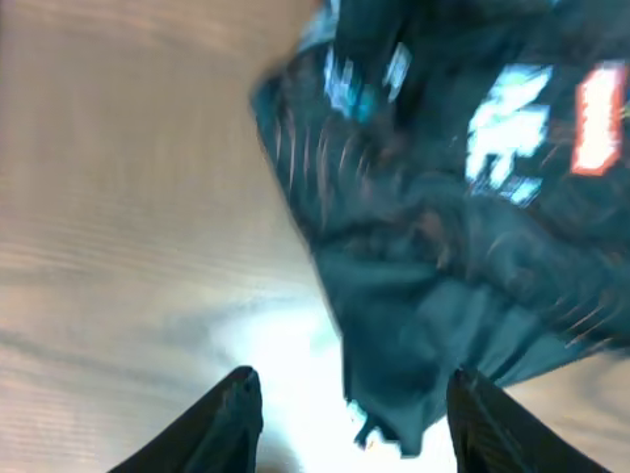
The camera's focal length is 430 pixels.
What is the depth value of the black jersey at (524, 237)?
30.1 centimeters
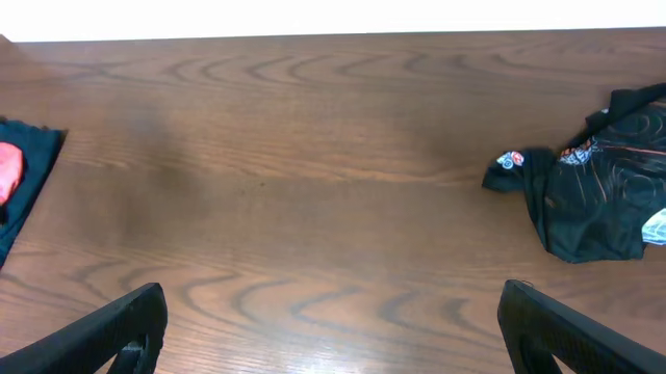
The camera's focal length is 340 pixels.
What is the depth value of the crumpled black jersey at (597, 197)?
46.3 centimeters
